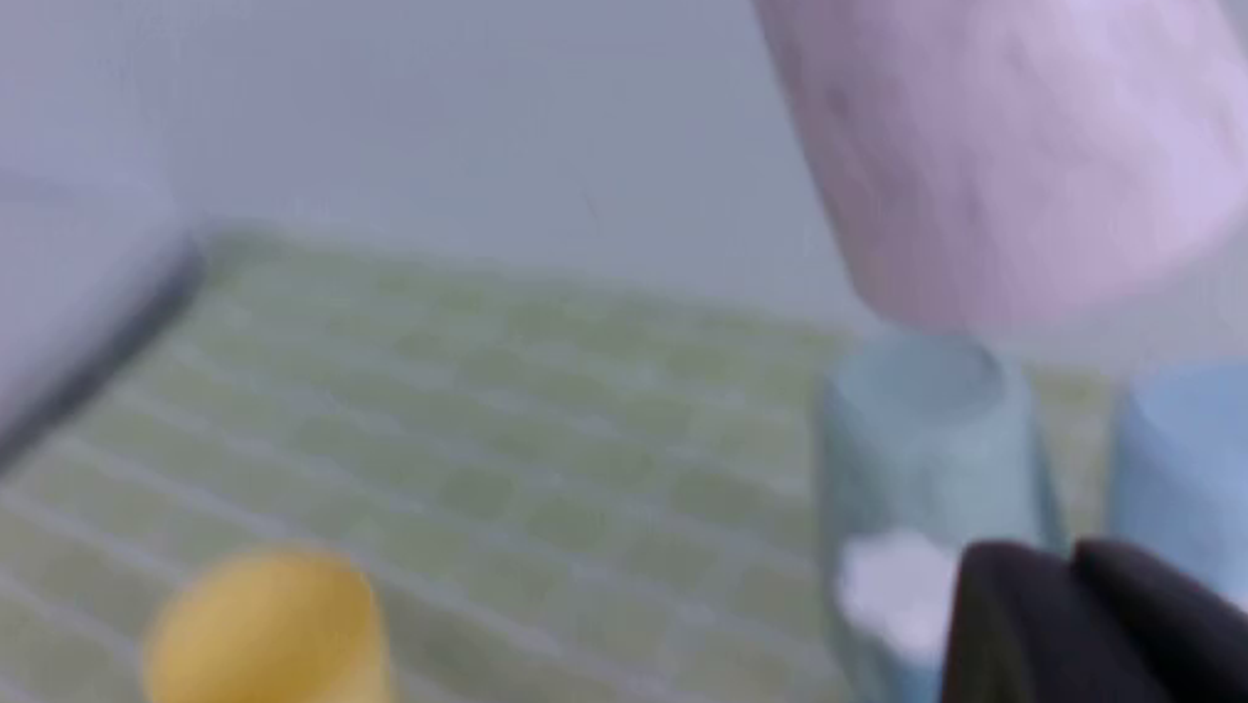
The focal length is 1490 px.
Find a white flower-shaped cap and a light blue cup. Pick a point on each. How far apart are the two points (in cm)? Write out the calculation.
White flower-shaped cap: at (899, 575), depth: about 33.2 cm
Light blue cup: at (1185, 482), depth: about 36.9 cm
Gap in the image plane: about 8.2 cm
Depth gap = 36.9 - 33.2 = 3.7 cm
Total distance = sqrt(gap in the image plane^2 + depth gap^2) = sqrt(8.2^2 + 3.7^2) = 9.0 cm
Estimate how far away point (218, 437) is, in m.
0.667
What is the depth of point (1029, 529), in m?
0.409
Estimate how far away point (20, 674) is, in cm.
57.1
